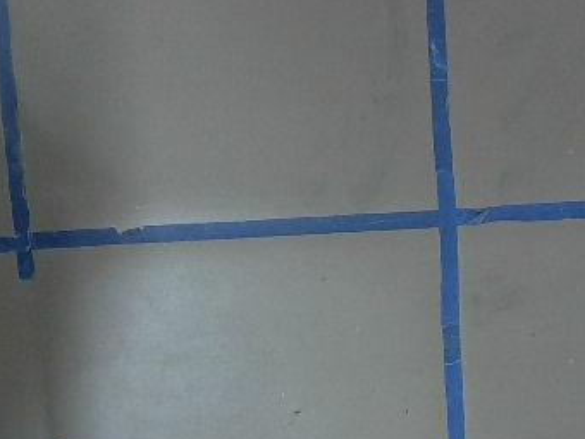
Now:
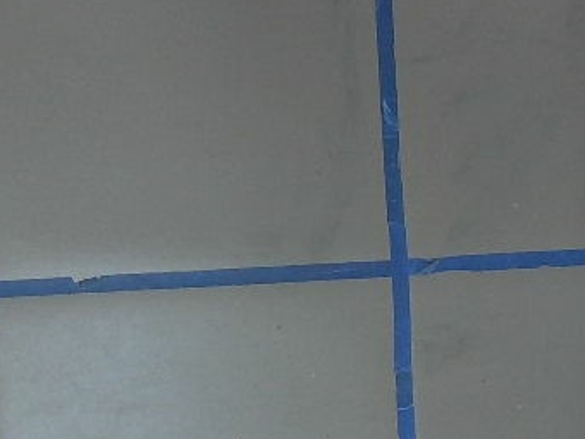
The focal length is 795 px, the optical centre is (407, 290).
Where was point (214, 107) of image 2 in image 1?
[255, 51]
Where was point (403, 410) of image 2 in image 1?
[450, 365]
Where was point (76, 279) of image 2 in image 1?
[119, 230]
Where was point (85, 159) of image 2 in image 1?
[126, 106]
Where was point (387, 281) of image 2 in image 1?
[435, 232]
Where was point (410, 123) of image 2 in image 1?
[459, 65]
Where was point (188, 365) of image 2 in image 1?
[232, 318]
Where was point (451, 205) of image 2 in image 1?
[502, 152]
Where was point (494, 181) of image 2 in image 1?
[548, 127]
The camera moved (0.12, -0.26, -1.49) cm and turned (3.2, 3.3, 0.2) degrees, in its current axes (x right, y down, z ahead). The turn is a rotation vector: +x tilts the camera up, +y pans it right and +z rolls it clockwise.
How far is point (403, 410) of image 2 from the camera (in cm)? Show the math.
In image 1: (450, 365)
Lens distortion: small
With the camera's turn undone = (450, 365) rotated by (-3.2, -3.3, -0.2) degrees = (405, 410)
Parallax in x = 405 − 403 = 2 px, too small to triangulate
Estimated depth ≈ 48.2 cm
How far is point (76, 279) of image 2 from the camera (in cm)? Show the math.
In image 1: (119, 230)
Lens distortion: small
With the camera's turn undone = (119, 230) rotated by (-3.2, -3.3, -0.2) degrees = (67, 275)
Parallax in x = 67 − 76 = -9 px, too small to triangulate
Estimated depth ≈ 46.7 cm
